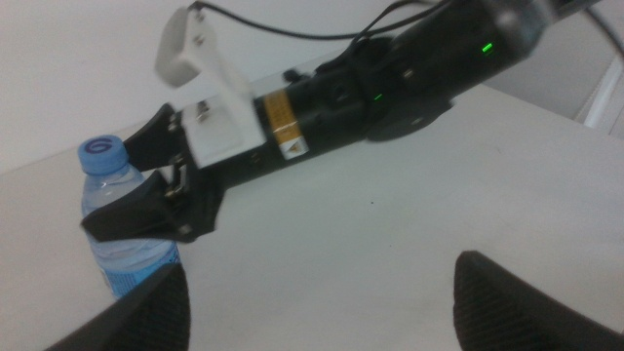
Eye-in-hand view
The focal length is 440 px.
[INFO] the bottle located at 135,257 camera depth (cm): 35.7
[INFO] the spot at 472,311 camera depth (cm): 10.8
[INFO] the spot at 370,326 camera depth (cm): 39.6
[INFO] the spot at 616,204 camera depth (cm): 52.8
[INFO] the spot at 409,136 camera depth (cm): 64.8
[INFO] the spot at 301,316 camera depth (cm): 40.6
